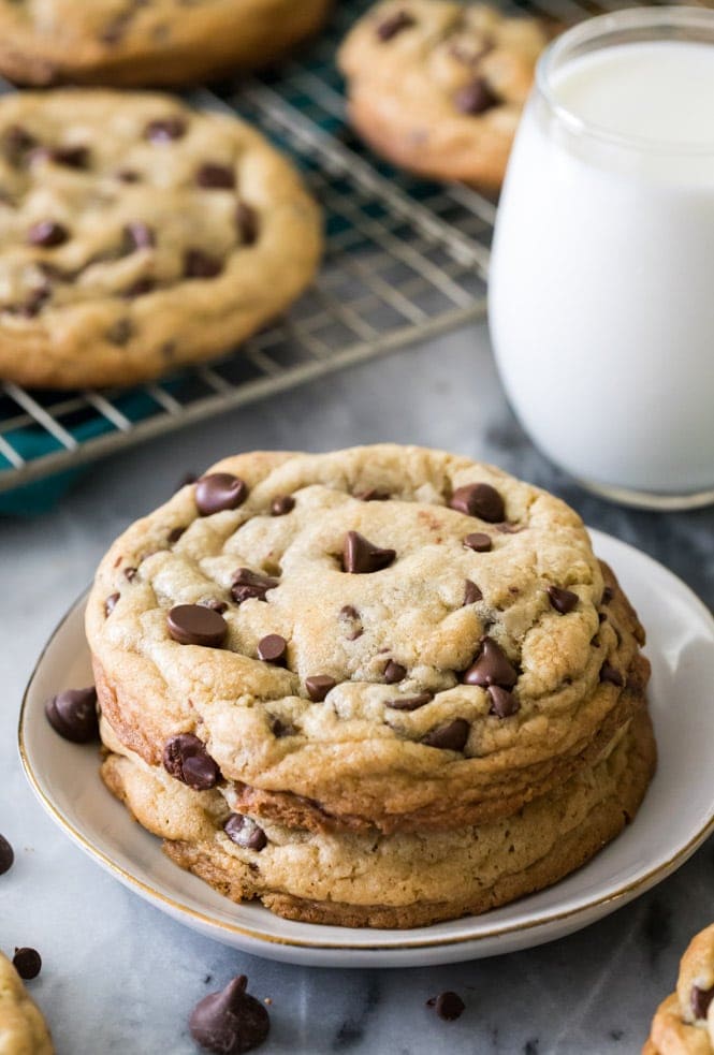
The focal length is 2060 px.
Length of the top cookie at [366, 638] (longest side)? Measure in centimeters.
=> 11.2
please estimate depth for the top cookie at [366, 638]
Measure in centimeters.
=> 40.7
